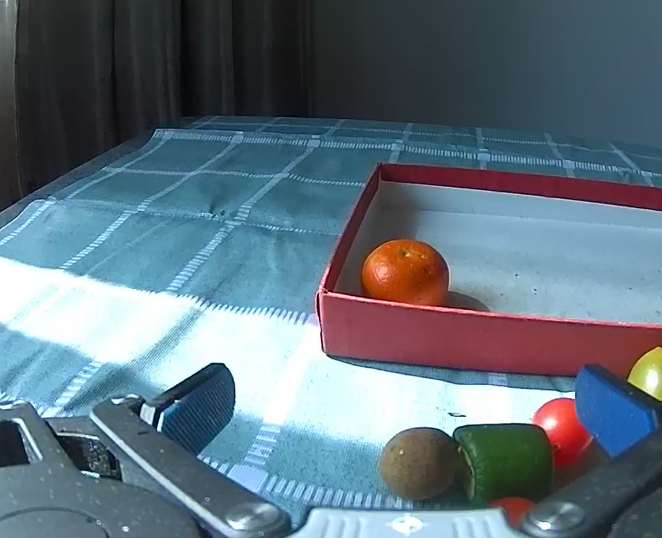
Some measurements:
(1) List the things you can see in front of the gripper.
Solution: There is an orange in a shallow red box, with a brown round fruit, a dark green cut vegetable, red tomatoes and a yellow one outside it, all on a checked tablecloth.
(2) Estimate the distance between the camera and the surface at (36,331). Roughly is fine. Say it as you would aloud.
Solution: Two hundred forty-eight millimetres.
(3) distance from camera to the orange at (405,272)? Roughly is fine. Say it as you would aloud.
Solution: Two hundred forty-five millimetres.
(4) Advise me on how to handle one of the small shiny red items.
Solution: Grip it gently to avoid squashing it.
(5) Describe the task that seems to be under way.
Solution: The gripper seems to be picking up fruit and vegetables from the table and putting them in the box.
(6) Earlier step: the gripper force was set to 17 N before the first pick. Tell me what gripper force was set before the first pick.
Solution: The gripper force was set to 17 N.
